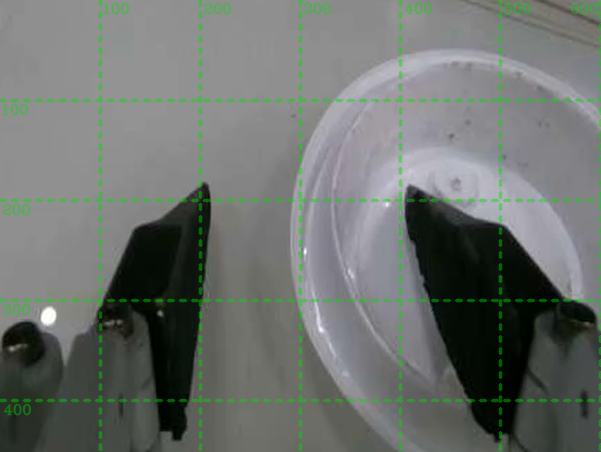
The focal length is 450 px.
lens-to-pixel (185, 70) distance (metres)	0.164
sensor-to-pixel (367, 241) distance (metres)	0.145
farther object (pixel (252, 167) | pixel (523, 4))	pixel (523, 4)
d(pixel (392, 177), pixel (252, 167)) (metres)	0.050
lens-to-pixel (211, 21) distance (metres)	0.183
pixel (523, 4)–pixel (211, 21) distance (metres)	0.159
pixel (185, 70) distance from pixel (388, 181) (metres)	0.081
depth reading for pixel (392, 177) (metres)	0.160
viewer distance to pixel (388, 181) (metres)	0.159
